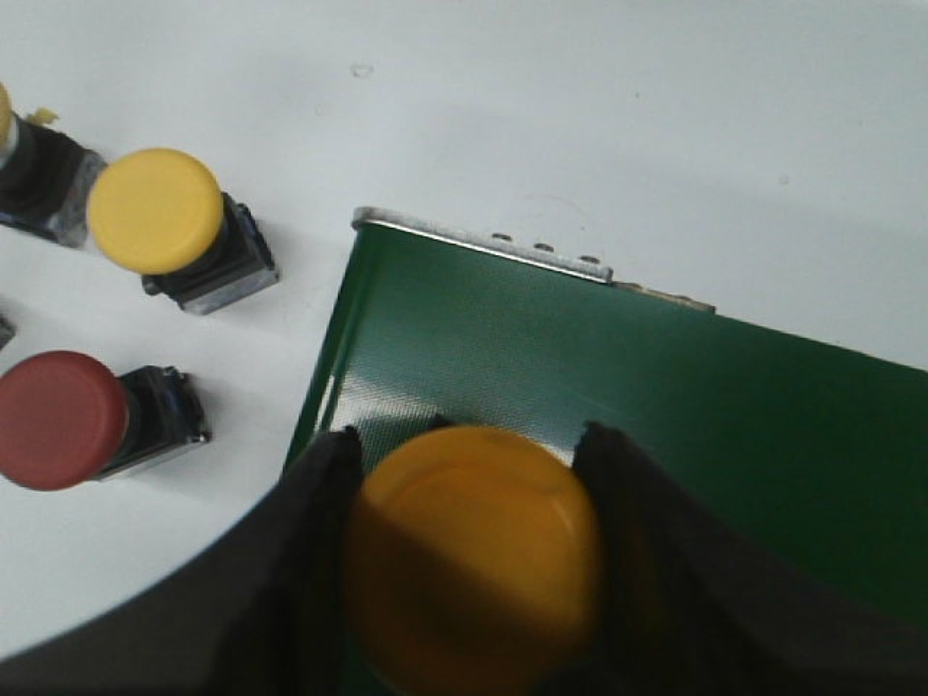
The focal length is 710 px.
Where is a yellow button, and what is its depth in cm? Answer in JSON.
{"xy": [155, 199], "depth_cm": 20.7}
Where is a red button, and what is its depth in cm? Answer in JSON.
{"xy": [63, 399], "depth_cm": 19.6}
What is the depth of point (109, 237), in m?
0.205
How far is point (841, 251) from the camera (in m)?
0.290
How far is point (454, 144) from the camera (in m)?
0.293
